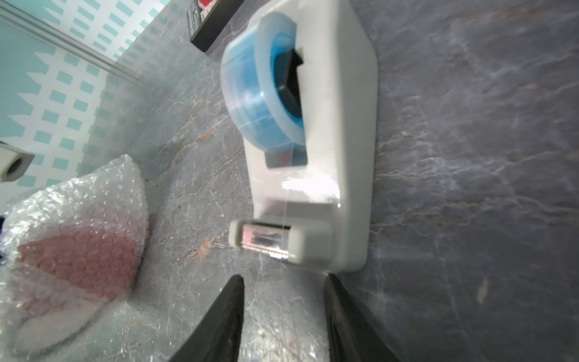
Tell the distance of the fingers tips to the bubble wrap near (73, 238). Don't use digits. eight inches
